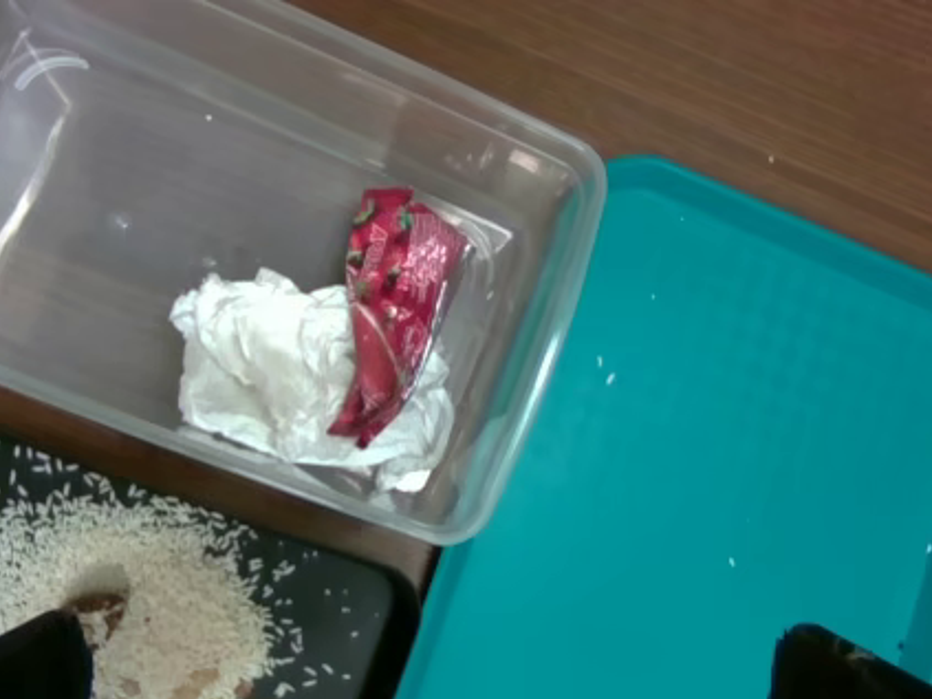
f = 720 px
1. In this image, how far are the gripper's fingertips from the teal tray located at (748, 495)?
A) 37.3 cm
B) 17.6 cm
A
